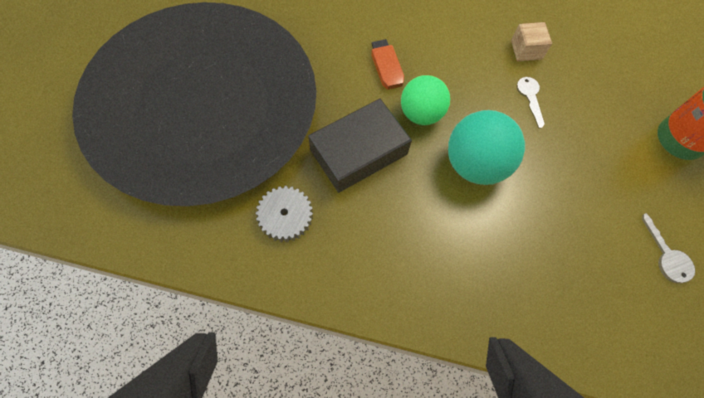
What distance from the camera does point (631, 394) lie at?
1.069 ft

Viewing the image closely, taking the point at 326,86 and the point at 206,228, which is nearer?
the point at 206,228

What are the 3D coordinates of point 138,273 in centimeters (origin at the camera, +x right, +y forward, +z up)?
(-15.7, 34.7, -5.5)

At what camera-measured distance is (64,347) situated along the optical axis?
3.158 feet

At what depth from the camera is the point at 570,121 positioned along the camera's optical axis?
406 millimetres

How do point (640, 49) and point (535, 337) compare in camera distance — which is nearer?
point (535, 337)

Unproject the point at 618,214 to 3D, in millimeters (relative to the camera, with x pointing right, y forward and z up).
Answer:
(212, 376, -12)

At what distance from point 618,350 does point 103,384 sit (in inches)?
37.34

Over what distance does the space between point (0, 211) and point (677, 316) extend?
1.683 feet

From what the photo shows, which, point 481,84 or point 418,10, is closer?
point 481,84

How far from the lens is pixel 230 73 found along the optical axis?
1.345 feet

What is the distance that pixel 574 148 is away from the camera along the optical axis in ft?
1.30

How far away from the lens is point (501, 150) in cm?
33.4

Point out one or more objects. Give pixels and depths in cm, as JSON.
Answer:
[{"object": "plate", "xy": [194, 104], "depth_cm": 39.7}, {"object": "ball", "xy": [486, 147], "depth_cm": 33.5}, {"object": "key", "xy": [670, 258], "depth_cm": 35.9}, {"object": "gear", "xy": [288, 222], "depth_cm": 35.4}, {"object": "plug", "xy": [387, 65], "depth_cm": 41.3}, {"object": "block", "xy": [359, 144], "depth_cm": 36.2}]

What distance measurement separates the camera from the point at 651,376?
13.02 inches

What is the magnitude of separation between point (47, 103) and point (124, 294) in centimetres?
70.9

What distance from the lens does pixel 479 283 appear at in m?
0.35

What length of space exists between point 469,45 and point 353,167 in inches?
6.99
